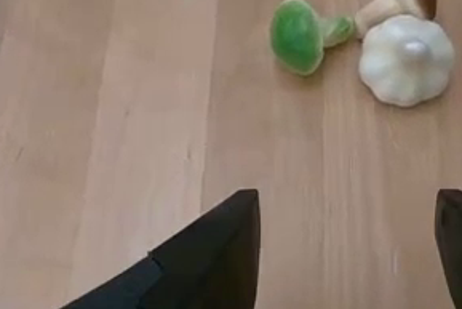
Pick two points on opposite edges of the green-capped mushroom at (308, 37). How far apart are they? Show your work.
Real span ≈ 2.5 cm
Edge pixels: (295, 73), (317, 15)
Apparent span = sqrt((317 - 295)^2 + (73 - 15)^2) = 62 px
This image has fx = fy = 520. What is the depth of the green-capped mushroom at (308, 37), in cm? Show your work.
Distance = focal length * real span / apparent span = 520 * 2.5 / 62 = 21.0 cm
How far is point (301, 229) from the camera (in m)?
0.20
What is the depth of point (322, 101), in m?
0.21
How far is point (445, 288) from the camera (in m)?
0.19
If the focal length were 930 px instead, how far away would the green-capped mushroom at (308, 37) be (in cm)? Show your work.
Distance = focal length * real span / apparent span = 930 * 2.5 / 62 = 37.5 cm
